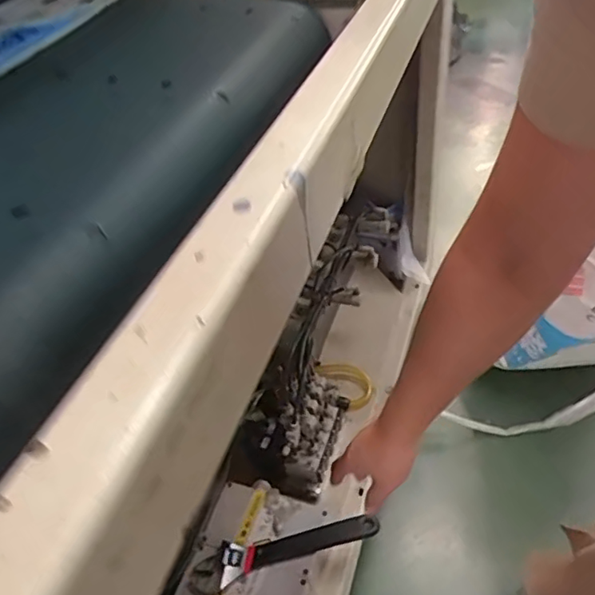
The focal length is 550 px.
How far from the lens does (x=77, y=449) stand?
204 millimetres

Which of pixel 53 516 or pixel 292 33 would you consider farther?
pixel 292 33

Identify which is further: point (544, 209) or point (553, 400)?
point (553, 400)

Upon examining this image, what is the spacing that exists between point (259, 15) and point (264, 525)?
0.63 m

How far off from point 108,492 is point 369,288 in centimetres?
92.6

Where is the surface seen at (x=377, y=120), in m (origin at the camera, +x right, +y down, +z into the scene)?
(0.073, -0.162, 0.492)

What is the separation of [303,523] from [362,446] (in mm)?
279

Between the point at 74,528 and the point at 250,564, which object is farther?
the point at 250,564

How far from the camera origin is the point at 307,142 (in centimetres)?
34.7

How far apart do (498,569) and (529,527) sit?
1.076 feet

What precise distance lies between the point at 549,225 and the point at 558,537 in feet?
3.65

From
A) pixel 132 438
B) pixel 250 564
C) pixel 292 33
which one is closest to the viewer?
pixel 132 438

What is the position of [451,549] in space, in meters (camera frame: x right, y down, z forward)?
(0.265, 0.428, 0.941)

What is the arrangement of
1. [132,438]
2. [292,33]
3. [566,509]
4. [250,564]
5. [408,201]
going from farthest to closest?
[566,509], [408,201], [250,564], [292,33], [132,438]

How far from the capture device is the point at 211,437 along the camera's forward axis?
259 mm

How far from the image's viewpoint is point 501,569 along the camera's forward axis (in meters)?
0.93

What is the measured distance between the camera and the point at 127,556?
0.688 feet

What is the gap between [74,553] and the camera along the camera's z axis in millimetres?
181

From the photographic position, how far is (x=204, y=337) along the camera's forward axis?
0.24 meters

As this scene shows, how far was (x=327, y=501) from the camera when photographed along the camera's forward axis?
824 millimetres

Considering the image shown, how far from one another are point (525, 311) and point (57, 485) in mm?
296

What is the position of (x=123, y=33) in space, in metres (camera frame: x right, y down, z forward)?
(-0.175, -0.268, 0.557)

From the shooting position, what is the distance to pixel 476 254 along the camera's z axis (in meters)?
0.36
